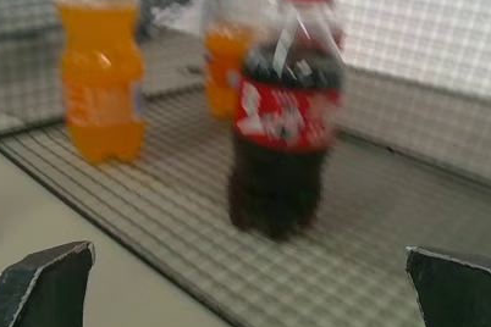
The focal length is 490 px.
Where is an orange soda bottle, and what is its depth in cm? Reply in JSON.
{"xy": [98, 4], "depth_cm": 32.4}
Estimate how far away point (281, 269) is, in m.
0.285
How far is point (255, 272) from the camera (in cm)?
27.9
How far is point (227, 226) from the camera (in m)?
0.316
